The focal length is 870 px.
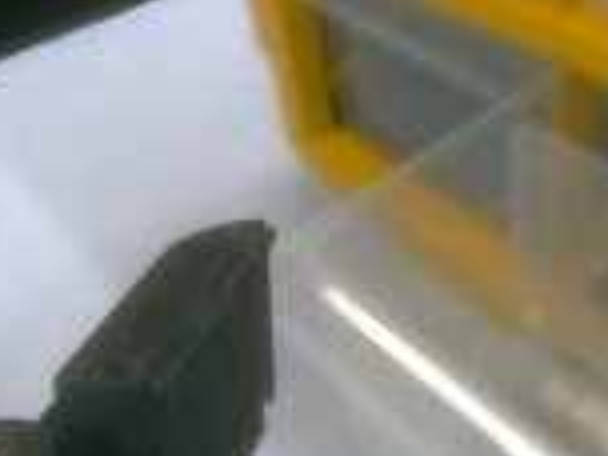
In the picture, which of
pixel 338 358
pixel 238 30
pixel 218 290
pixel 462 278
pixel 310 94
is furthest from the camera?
pixel 238 30

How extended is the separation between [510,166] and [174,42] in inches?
11.01

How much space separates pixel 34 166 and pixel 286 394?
0.176 m

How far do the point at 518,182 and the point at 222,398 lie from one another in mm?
157

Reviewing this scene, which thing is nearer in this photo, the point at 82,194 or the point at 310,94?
the point at 310,94

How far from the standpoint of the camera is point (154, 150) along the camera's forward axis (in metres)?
0.395

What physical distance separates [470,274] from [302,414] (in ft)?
0.251

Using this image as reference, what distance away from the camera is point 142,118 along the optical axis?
1.361 ft

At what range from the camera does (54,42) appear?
479mm

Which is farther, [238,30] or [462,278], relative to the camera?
[238,30]

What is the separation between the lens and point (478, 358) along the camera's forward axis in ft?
0.911

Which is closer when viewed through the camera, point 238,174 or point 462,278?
point 462,278

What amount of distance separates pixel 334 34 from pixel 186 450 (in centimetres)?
25.9

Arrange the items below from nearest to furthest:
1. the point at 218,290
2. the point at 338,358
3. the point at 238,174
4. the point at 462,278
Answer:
1. the point at 218,290
2. the point at 338,358
3. the point at 462,278
4. the point at 238,174

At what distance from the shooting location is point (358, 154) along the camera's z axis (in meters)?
0.340

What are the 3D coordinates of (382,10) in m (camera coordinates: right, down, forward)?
(0.025, -0.068, 0.270)

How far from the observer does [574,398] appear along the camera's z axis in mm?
261

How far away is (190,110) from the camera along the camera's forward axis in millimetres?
413

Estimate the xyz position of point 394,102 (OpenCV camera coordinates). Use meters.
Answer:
(0.033, -0.045, 0.310)

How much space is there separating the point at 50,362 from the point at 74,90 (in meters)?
0.171

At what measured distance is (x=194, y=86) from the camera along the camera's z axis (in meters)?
0.428

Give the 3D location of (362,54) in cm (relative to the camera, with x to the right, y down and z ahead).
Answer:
(2.2, -6.2, 31.0)

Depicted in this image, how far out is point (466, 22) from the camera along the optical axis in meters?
0.239
